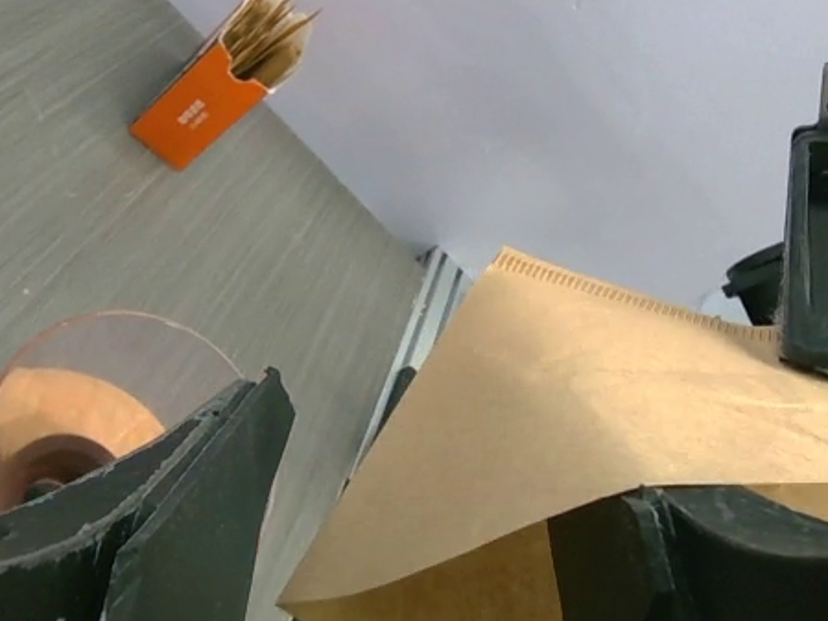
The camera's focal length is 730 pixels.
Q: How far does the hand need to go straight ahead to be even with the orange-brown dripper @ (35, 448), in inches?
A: 2.8
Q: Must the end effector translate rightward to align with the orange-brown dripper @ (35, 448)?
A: No.
